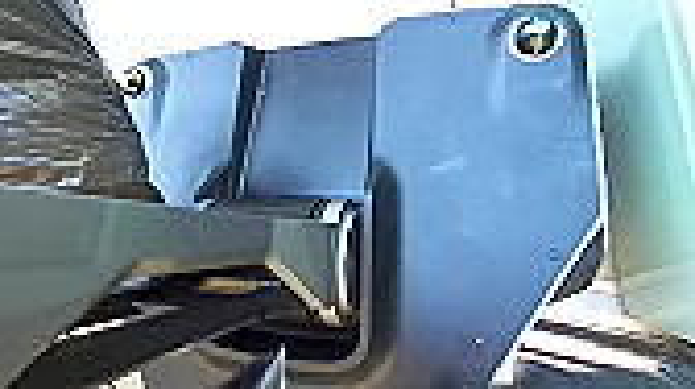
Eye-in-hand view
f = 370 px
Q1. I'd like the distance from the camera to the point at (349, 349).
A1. 39.3 centimeters

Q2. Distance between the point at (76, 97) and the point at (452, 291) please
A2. 36.5 centimeters

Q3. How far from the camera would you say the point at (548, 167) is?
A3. 38.1 centimeters

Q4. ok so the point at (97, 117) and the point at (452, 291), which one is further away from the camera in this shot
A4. the point at (452, 291)

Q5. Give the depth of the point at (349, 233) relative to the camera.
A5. 35.1 centimeters

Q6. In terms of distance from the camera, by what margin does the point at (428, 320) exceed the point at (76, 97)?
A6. 10.3 centimeters

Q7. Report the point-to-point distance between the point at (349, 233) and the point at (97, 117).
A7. 22.5 centimeters

